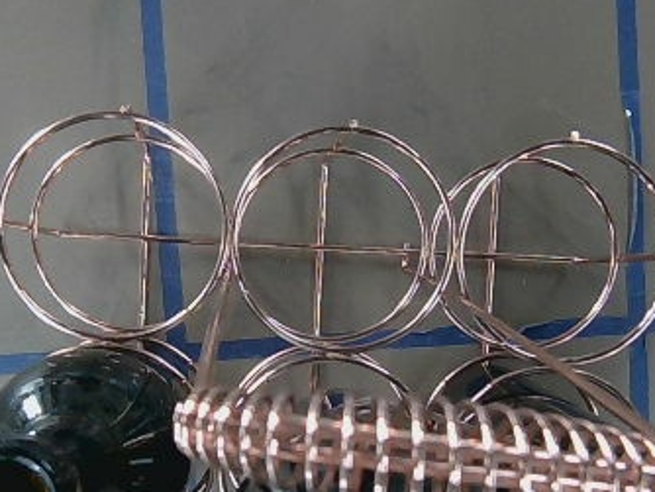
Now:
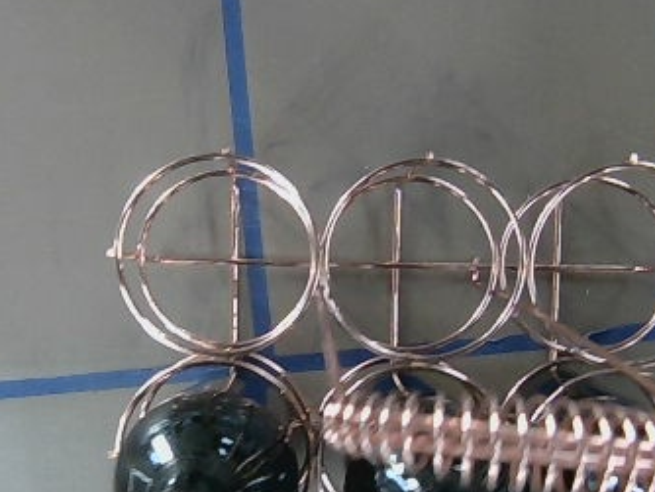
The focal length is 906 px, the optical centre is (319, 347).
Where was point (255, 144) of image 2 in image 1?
[171, 109]
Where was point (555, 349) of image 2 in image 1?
[487, 343]
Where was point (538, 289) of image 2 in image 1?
[470, 277]
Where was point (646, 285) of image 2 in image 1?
[585, 276]
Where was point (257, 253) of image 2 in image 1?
[170, 230]
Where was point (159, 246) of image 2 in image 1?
[60, 217]
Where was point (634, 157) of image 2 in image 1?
[575, 134]
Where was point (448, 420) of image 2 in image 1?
[327, 424]
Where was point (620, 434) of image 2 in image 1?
[539, 445]
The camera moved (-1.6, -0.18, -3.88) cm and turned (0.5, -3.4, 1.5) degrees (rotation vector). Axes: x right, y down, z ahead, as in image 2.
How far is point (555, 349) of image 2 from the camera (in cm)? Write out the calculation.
In image 1: (487, 343)
Lens distortion: small
Corrected for the turn = (487, 343) rotated by (-0.5, 3.4, -1.5) degrees = (543, 346)
Parallax in x = 543 - 555 = -12 px
Pixels from centre = 543 - 319 = 224 px
Depth = (focal length * move right - pixels from centre * move ahead) / parallax = (906 * (-1.6) - 224 * (-3.88)) / (-12) = (-1449.6 - (-869.12)) / (-12) = -580.48 / (-12) = 48.4 cm
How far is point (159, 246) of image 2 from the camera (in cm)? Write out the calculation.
In image 1: (60, 217)
Lens distortion: small
Corrected for the turn = (60, 217) rotated by (-0.5, 3.4, -1.5) degrees = (114, 233)
Parallax in x = 114 - 159 = -45 px
Pixels from centre = 114 - 319 = -205 px
Depth = (focal length * move right - pixels from centre * move ahead) / parallax = (906 * (-1.6) - (-205) * (-3.88)) / (-45) = (-1449.6 - 795.4) / (-45) = -2245 / (-45) = 49.9 cm
